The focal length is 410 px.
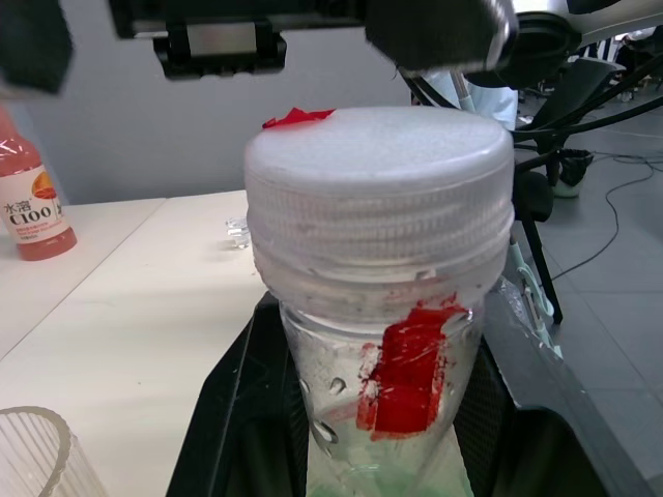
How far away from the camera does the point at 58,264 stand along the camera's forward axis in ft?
1.51

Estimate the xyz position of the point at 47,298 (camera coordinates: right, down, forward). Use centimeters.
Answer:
(-28.0, 5.0, 39.6)

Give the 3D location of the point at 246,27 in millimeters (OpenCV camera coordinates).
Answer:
(-23, -58, 107)

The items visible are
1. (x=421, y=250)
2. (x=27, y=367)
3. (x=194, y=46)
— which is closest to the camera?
(x=421, y=250)

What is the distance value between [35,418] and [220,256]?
29.8 centimetres

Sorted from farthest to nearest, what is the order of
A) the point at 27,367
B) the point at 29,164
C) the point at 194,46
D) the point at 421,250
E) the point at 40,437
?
the point at 29,164 > the point at 27,367 > the point at 40,437 > the point at 194,46 > the point at 421,250

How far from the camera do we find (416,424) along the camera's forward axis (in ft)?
0.20

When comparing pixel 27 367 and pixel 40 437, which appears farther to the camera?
pixel 27 367

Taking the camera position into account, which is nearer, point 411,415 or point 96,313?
point 411,415

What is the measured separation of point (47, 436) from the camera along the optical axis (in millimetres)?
150

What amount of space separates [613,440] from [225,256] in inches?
16.51

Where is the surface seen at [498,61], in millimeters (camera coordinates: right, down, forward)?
(25, -28, 62)

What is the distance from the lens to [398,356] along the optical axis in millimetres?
56

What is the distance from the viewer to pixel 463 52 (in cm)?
6.7

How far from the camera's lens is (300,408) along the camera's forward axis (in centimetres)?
6.3

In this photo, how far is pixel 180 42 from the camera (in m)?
0.11

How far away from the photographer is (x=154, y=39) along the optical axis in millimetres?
107

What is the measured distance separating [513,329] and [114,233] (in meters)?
0.56

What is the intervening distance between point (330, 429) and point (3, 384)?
345 mm

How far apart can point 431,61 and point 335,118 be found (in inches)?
0.93

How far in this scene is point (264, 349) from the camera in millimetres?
64

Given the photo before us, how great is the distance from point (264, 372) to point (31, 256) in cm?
54.0

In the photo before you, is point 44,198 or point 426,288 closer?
point 426,288
